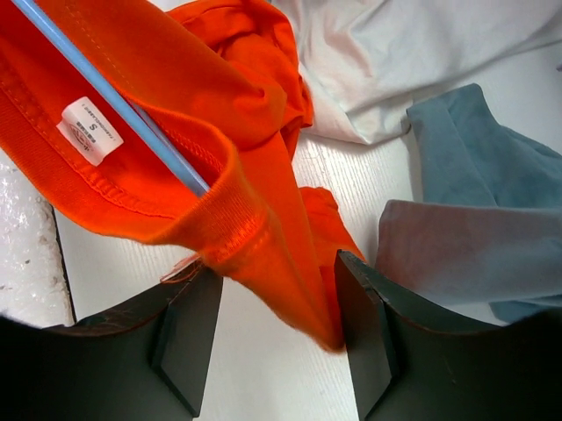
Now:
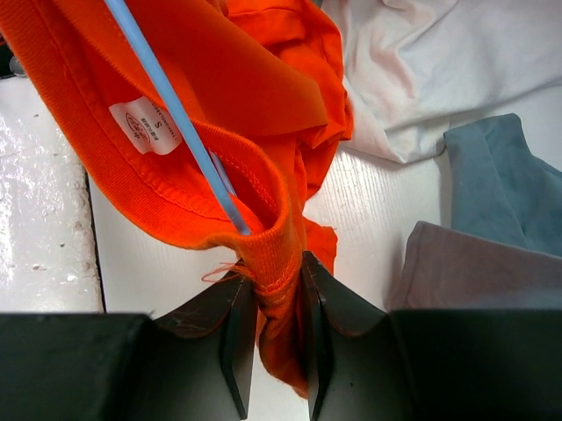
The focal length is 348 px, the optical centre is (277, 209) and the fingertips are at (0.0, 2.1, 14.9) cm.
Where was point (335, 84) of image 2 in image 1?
[289, 70]
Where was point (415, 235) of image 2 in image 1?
[386, 214]
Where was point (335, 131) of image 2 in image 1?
[293, 116]
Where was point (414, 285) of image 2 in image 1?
[389, 264]
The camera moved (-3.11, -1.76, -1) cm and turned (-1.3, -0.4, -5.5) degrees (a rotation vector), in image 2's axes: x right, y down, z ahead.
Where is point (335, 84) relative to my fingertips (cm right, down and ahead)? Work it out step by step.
Match in image 1: (289, 70)
Lens distortion: small
Corrected for the turn = (289, 70) rotated by (1.3, 0.4, 5.5) degrees = (305, 63)
Shift in x = 305 - 335 = -30 px
Pixels from centre = 305 - 277 = 28 px
Depth = (focal length * move right - pixels from centre * move ahead) / shift = (348 * (-3.11) - 28 * (-1)) / (-30) = (-1082.28 - (-28)) / (-30) = -1054.28 / (-30) = 35.1 cm
Right of the camera = (x - centre x) * depth / focal length = (335 - 277) * 35.1 / 348 = 5.9 cm
Down from the camera = (y - centre y) * depth / focal length = (84 - 209) * 35.1 / 348 = -12.6 cm
From the fingertips = (right, down, depth) - fingertips = (5.9, -12.6, 35.1) - (0.0, 2.1, 14.9) = (5.9, -14.7, 20.2) cm
Between the fingers? no
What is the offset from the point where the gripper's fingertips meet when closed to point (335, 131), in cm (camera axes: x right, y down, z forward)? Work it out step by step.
Match in image 1: (293, 116)
Lens distortion: small
Corrected for the turn = (293, 116) rotated by (1.3, 0.4, 5.5) degrees = (305, 110)
Shift in x = 305 - 335 = -30 px
Pixels from centre = 305 - 277 = 28 px
Depth = (focal length * move right - pixels from centre * move ahead) / shift = (348 * (-3.11) - 28 * (-1)) / (-30) = (-1082.28 - (-28)) / (-30) = -1054.28 / (-30) = 35.1 cm
Right of the camera = (x - centre x) * depth / focal length = (335 - 277) * 35.1 / 348 = 5.9 cm
Down from the camera = (y - centre y) * depth / focal length = (131 - 209) * 35.1 / 348 = -7.9 cm
From the fingertips = (right, down, depth) - fingertips = (5.9, -7.9, 35.1) - (0.0, 2.1, 14.9) = (5.9, -10.0, 20.2) cm
Between the fingers? no
